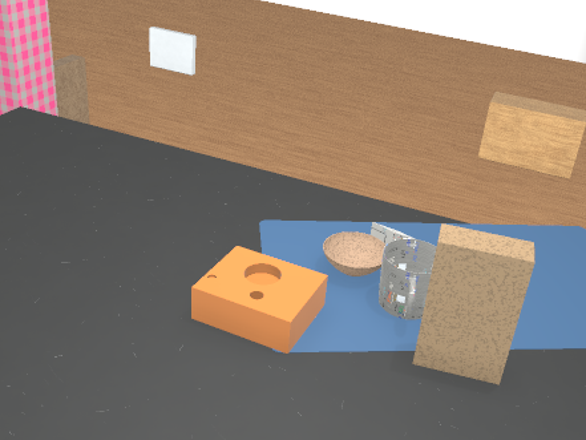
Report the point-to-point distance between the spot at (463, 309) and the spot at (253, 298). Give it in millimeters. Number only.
286
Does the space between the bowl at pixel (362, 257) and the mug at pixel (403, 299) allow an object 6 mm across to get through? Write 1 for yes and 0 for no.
1
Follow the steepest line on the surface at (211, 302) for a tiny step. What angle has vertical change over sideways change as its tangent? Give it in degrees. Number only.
89
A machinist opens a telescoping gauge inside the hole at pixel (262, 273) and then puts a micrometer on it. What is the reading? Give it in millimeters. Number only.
54
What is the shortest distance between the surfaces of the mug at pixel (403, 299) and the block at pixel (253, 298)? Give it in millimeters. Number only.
82
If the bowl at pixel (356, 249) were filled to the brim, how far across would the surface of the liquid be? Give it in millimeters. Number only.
104
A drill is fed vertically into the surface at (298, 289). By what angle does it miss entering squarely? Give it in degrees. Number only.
0
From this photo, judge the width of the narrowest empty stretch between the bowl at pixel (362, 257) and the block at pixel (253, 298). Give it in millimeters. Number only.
57
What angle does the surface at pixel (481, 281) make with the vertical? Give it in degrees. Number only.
0
